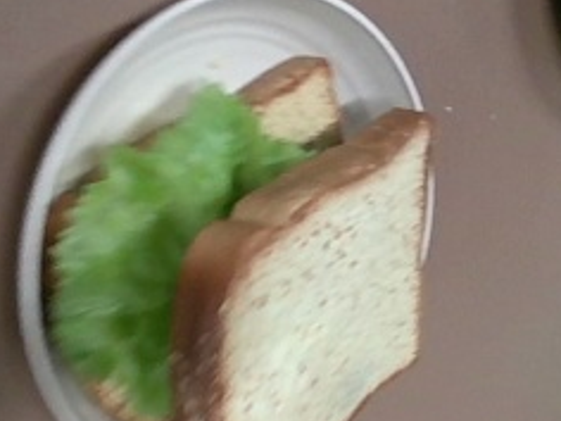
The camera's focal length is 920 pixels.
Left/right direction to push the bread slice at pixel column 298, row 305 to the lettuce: left.
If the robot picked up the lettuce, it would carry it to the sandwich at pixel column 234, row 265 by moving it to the right in the frame.
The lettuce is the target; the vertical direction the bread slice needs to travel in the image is up.
